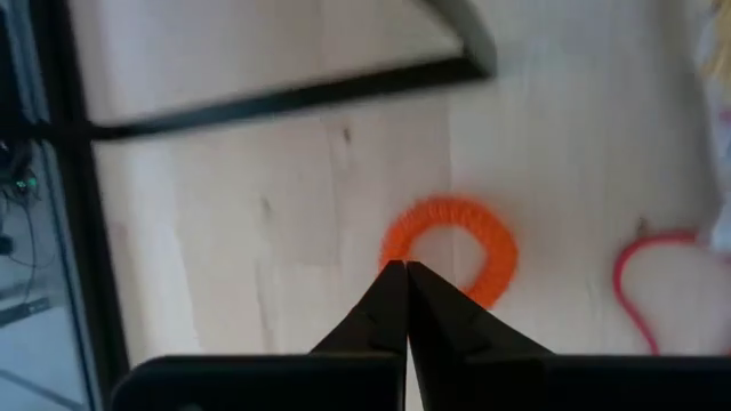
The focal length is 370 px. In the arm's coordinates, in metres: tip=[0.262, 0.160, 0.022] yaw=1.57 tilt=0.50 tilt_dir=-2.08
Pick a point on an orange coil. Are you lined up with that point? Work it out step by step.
Orange coil: pixel (435, 211)
Going straight down, the gripper lands at: (429, 253)
Offset right in the picture: about 0.003 m
Offset up in the picture: about 0.015 m
Picture right, in the arm's axes = (cos(yaw), sin(yaw)) = (cos(1.57), sin(1.57)) = (0.001, 1.000)
Picture up, in the arm's axes = (-sin(yaw), cos(yaw)) = (-1.000, 0.001)
Move = offset right * picture right + offset up * picture up = 0.003 * (0.001, 1.000) + 0.015 * (-1.000, 0.001) = (-0.015, 0.003) m
Goal = tip + move = (0.262, 0.160) + (-0.015, 0.003) = (0.247, 0.163) m
Length of the move = sqrt((-0.015)^2 + 0.003^2) = 0.015 m
Lined up (within 0.02 m)? 0.015 < 0.02, so yes
